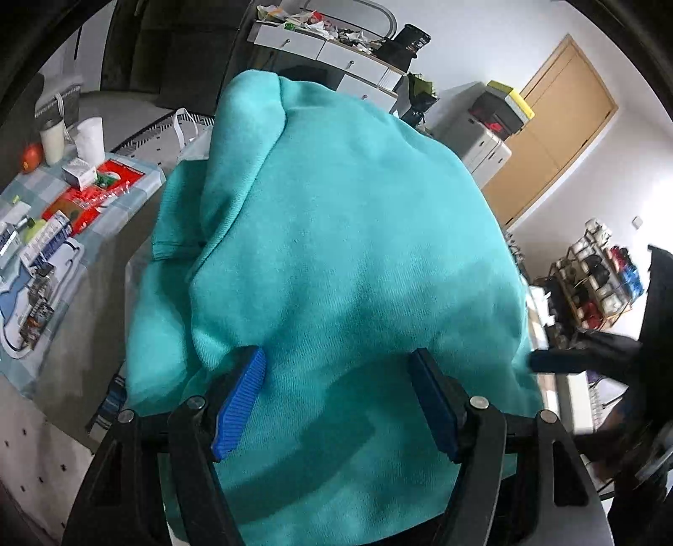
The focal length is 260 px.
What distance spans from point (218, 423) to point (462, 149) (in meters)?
1.647

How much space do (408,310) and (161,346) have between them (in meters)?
0.114

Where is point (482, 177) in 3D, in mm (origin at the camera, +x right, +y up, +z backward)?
(901, 673, -1273)

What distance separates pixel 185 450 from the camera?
5.1 centimetres

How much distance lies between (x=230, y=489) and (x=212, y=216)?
123mm

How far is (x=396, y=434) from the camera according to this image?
98mm

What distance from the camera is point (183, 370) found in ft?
0.317

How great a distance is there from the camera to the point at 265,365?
103 millimetres

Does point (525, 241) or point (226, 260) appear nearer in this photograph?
point (226, 260)

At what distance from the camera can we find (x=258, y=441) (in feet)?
0.291

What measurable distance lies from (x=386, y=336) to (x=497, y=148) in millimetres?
1578

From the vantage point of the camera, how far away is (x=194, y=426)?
2.42 inches

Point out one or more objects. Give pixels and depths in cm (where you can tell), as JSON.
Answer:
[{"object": "teal sweatshirt", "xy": [337, 252], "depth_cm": 11.0}, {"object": "low table", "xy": [139, 185]}, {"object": "shelf rack", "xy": [597, 277]}, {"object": "door", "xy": [560, 139]}]

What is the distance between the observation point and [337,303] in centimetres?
10.8

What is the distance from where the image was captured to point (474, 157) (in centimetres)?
117.9

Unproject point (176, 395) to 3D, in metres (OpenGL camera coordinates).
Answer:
(-0.070, -0.048, -0.090)

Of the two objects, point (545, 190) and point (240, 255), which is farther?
point (545, 190)

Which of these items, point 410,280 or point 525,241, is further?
point 525,241
